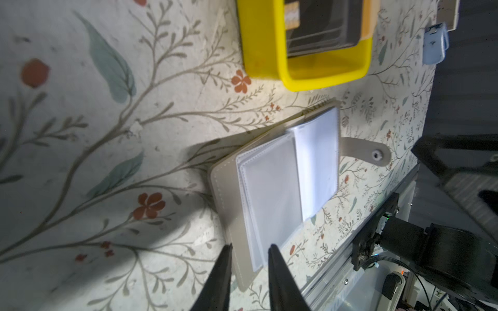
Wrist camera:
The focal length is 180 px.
gripper move toward the yellow tray at column 261, row 11 = Right 7 mm; up 107 mm; forward 38 mm.
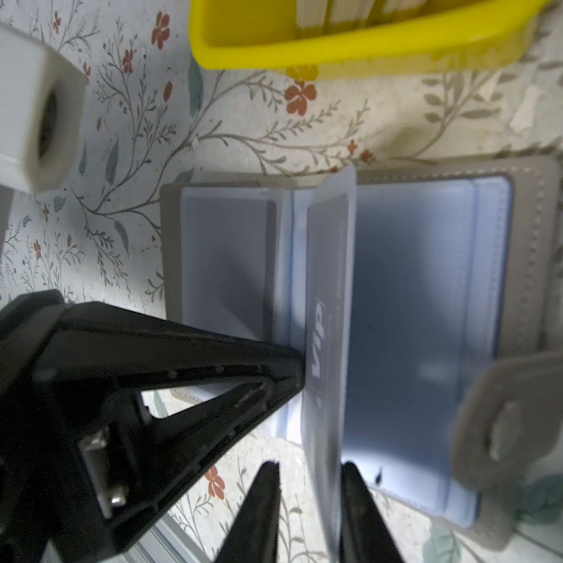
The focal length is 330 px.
gripper move toward the yellow tray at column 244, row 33 = Left 18 mm; up 107 mm; forward 62 mm.
